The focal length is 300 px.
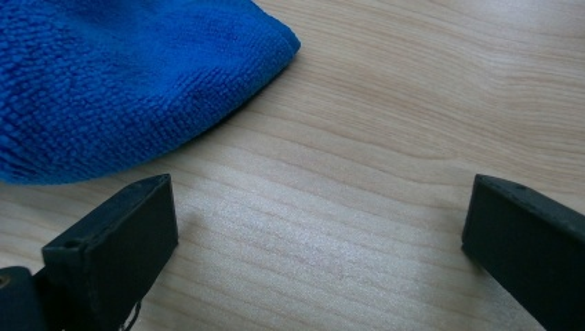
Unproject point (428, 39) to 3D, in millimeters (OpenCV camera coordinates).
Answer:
(63, -58, 138)

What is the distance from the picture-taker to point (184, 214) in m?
0.10

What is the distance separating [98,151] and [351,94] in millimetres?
92

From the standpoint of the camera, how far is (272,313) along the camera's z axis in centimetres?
8.9

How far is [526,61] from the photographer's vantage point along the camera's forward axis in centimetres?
13.2

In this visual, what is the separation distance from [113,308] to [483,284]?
0.330 feet

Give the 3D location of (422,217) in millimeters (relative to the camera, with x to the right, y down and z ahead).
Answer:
(44, 18, 101)

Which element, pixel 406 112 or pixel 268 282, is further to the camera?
pixel 406 112

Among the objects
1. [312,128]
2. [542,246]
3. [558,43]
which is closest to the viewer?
[542,246]

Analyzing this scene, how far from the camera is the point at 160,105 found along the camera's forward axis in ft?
0.30

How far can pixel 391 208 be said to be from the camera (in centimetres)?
10.2

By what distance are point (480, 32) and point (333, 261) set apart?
12.8cm

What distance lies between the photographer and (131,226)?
6.4cm

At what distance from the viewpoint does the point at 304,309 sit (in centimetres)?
9.0

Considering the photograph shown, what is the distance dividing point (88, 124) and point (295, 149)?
0.213 feet

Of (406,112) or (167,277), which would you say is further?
(406,112)

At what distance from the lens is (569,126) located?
0.12 m

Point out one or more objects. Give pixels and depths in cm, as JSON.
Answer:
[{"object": "blue cloth", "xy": [124, 83], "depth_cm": 9.0}]
